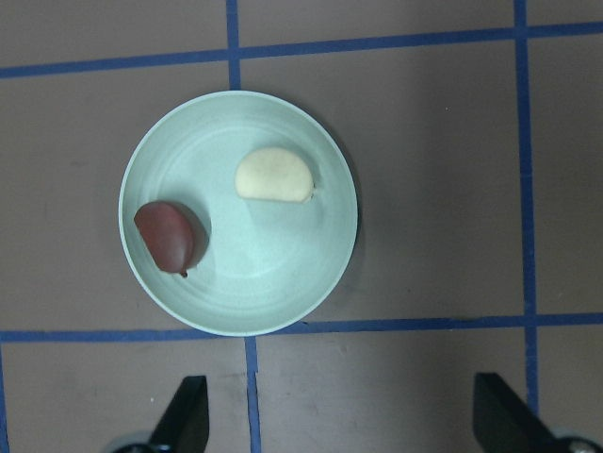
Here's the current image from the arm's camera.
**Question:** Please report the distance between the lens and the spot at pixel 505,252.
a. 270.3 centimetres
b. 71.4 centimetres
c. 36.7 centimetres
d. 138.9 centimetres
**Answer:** c.

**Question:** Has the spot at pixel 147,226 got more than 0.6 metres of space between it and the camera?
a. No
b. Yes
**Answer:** a.

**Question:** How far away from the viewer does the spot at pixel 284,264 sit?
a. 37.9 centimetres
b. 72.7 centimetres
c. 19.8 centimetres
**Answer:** a.

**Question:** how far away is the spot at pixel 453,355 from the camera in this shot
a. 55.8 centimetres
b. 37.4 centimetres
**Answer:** b.

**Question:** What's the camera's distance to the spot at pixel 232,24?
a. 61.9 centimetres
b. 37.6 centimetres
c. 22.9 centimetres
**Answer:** b.

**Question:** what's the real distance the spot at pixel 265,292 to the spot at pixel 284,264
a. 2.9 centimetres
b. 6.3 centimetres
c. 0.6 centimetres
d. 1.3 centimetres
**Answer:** a.

